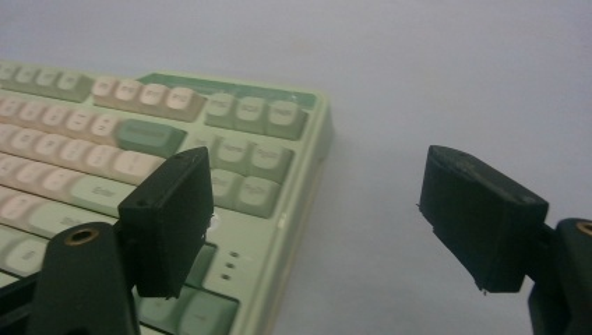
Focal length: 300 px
does the camera sit more than 300 mm from the spot at pixel (418, 302)
Return a boolean.

false

How far back from the lens is the spot at pixel (41, 154)? Give it in millimetres.

170 mm

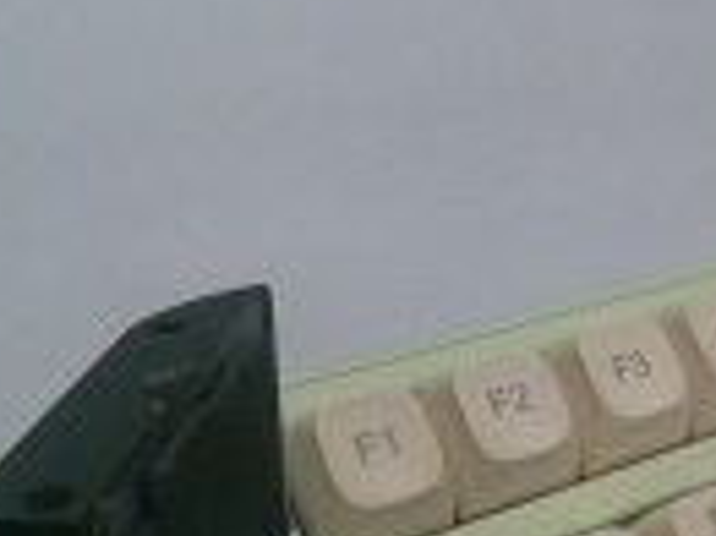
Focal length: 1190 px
does the camera sit more than 500 mm from the spot at pixel (341, 106)
Return a boolean.

false

How far back from the lens is the spot at pixel (51, 237)? Give it in millimetres.

212 mm

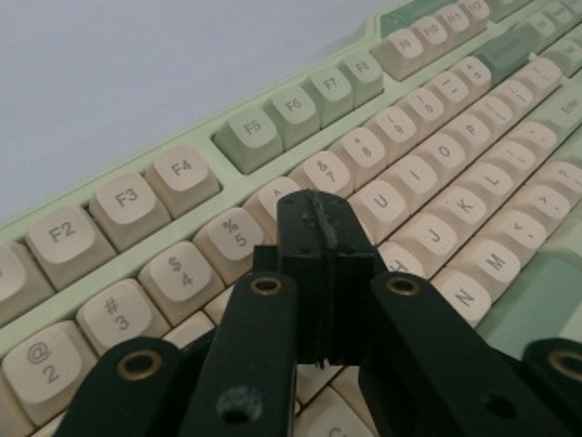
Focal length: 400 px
does the camera sit more than 60 mm from the spot at pixel (528, 212)
Return a boolean.

true

How far back from the lens is the spot at pixel (351, 142)? Give it in millimetres.

137 mm

